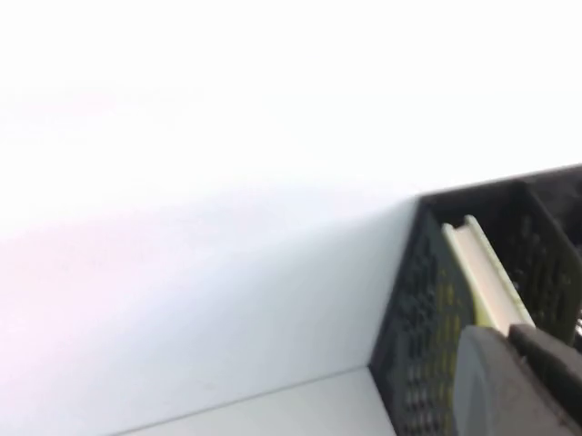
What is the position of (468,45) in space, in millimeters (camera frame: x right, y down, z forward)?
(113, -115, 347)

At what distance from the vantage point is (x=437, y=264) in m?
0.44

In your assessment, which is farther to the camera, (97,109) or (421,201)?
(421,201)

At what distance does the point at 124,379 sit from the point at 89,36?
1.068ft

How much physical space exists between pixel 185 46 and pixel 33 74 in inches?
2.94

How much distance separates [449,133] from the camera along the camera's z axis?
0.40m

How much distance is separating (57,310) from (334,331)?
0.900 feet

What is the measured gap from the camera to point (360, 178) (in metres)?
0.41

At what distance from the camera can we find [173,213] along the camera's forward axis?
371 mm

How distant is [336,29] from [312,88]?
0.04 m

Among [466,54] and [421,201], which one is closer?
[466,54]

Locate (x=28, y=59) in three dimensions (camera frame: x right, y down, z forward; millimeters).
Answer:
(-123, -81, 264)

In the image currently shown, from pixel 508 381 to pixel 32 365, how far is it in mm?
429

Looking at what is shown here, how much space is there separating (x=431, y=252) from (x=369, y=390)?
254mm

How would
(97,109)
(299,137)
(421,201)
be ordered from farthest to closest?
1. (421,201)
2. (299,137)
3. (97,109)

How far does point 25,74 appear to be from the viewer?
0.883 ft

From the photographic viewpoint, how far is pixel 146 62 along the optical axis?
0.936 feet

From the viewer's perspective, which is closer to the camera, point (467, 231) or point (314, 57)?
point (314, 57)

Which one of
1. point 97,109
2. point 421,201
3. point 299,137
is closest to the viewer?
point 97,109

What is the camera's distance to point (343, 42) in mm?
315

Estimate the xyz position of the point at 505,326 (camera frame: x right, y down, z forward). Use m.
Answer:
(0.147, 0.065, 0.377)

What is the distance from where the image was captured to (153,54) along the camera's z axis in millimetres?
283

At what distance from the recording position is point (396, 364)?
564 mm
